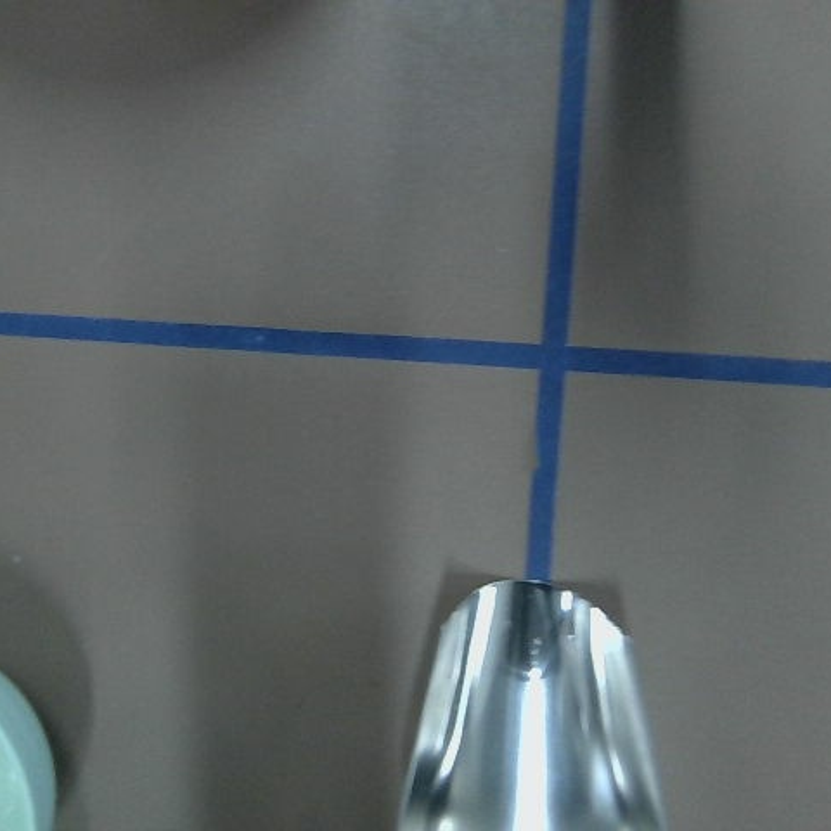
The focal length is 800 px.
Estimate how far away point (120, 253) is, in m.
0.336
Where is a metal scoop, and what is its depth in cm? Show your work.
Position in the image: (532, 743)
Edge pixels: (425, 705), (641, 705)
Size in pixels = 641 − 425 = 216 px
Real size ≈ 8.3 cm
Distance = focal length × real size / size in pixels = 800 × 8.3 / 216 = 30.7 cm
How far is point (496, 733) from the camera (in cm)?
30.3
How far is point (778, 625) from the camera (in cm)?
31.2
